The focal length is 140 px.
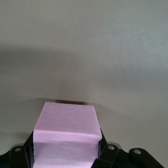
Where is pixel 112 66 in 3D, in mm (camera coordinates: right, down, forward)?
(37, -23, 182)

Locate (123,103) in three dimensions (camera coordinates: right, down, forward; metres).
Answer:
(0.056, 0.028, 0.195)

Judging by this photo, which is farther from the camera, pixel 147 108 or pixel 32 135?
pixel 147 108

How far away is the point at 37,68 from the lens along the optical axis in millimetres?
177

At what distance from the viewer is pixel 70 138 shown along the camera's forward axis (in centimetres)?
11.9

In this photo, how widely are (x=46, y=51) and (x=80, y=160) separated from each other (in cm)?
13.1

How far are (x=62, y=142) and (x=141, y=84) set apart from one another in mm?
131

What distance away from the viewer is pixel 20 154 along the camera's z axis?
10.2cm

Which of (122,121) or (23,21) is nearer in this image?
(23,21)

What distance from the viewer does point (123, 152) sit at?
0.115m

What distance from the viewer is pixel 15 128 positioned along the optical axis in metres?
0.196

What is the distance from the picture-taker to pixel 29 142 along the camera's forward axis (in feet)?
0.404

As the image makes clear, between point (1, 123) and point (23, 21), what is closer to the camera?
point (23, 21)

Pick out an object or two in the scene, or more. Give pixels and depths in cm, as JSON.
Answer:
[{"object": "pink block", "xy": [67, 138], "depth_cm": 11.8}]

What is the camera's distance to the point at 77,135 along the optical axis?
0.119 meters

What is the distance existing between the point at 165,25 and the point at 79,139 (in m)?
0.171

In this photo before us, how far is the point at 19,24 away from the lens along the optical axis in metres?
0.163

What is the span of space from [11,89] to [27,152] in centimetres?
9.8
